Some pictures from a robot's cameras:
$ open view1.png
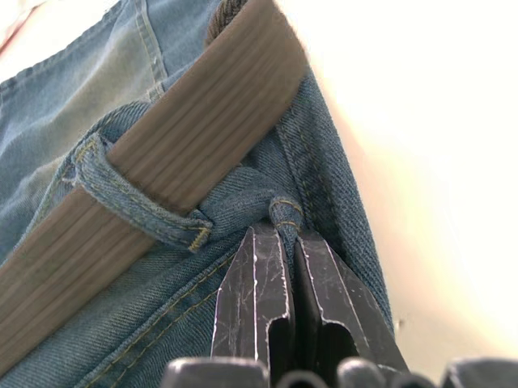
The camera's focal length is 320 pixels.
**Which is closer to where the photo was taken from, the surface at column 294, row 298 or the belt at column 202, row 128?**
surface at column 294, row 298

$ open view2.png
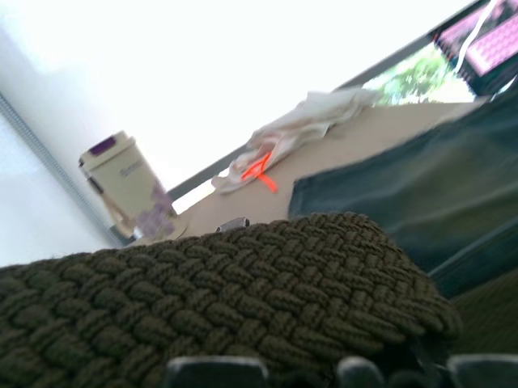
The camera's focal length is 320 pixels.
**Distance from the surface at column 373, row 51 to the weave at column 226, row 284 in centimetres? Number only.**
100.7

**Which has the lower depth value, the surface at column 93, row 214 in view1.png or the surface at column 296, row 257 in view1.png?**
surface at column 296, row 257 in view1.png

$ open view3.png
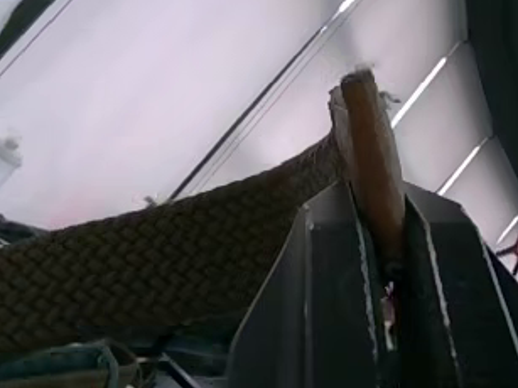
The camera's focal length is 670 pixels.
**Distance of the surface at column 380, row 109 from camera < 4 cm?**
no

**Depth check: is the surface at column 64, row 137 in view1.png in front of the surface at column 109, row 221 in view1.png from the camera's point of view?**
no

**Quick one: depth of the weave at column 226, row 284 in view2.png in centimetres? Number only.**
7.2

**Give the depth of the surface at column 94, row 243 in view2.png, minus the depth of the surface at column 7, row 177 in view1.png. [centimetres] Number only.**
57.9

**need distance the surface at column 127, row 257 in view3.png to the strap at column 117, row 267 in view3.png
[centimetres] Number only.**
0.4

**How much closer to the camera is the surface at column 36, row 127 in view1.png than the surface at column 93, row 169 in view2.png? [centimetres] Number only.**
21.5

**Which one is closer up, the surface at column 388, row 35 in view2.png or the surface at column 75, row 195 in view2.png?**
surface at column 75, row 195 in view2.png

